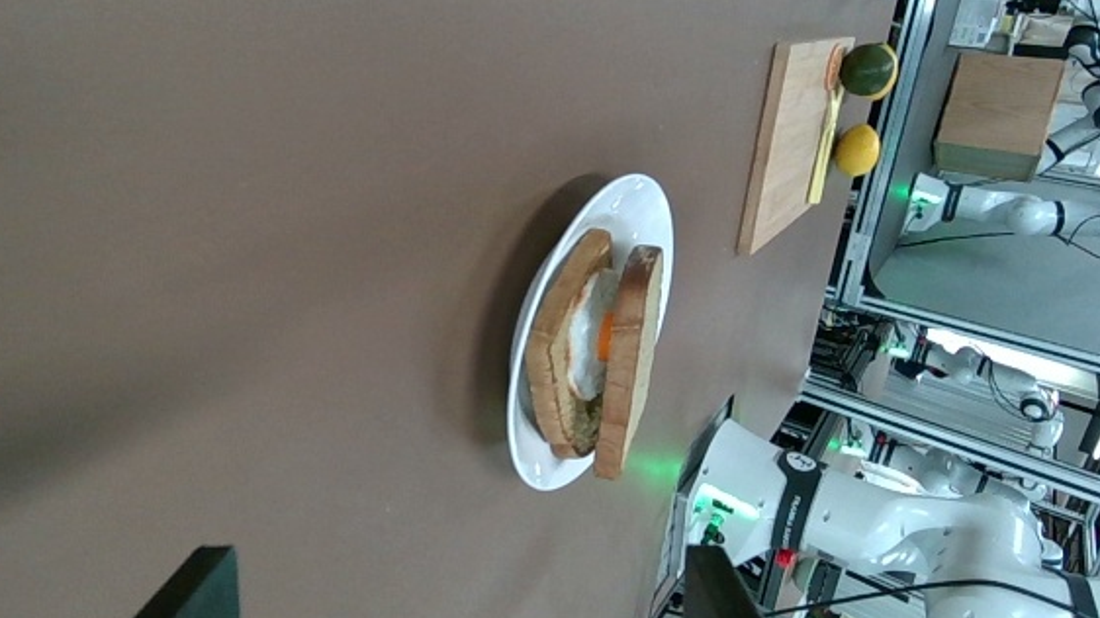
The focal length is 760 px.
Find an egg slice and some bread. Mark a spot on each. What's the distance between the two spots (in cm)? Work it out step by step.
Egg slice: at (594, 306), depth ≈ 49.1 cm
Bread: at (637, 309), depth ≈ 46.0 cm
Offset in the image plane ≈ 2.3 cm
Depth offset = 49.1 − 46.0 = 3.1 cm
Total distance = √(offset in the image plane² + depth offset²) = √(2.3² + 3.1²) = 3.9 cm
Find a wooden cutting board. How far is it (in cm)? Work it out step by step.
Pixel: (793, 110)
Edge pixels: (760, 247), (815, 41)
Apparent span = √((815 − 760)² + (247 − 41)²) = 213 px
Physical span ≈ 24.6 cm
Distance = focal length × physical span / apparent span = 760 × 24.6 / 213 = 87.8 cm
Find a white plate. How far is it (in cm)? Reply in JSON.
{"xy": [629, 208], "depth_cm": 51.9}
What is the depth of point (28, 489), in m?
0.240
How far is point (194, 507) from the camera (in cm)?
29.9
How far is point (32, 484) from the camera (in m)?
0.241
